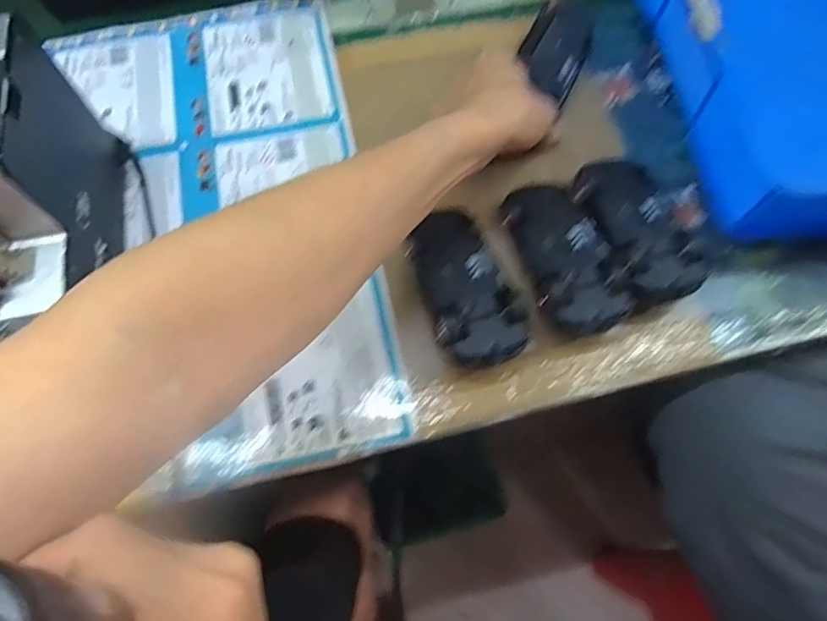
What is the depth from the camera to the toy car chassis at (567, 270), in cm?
42.0
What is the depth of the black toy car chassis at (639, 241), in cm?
42.5
